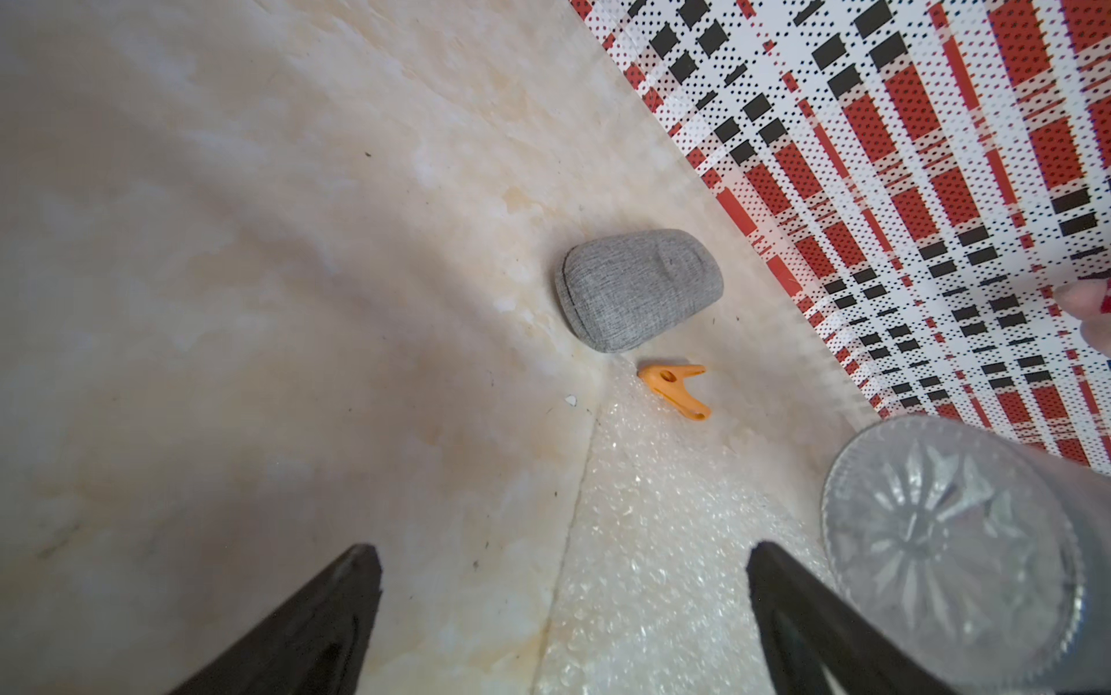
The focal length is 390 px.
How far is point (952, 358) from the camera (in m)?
0.543
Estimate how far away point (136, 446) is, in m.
0.101
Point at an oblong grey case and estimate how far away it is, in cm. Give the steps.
Position in the image: (640, 289)
Edge pixels: (610, 235), (662, 332)
Apparent size = √((662 - 610)² + (332 - 235)²) = 110 px
Actual size ≈ 5.7 cm
Distance from the camera = focal length · actual size / apparent size = 390 · 5.7 / 110 = 20.2 cm
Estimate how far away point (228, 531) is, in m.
0.107
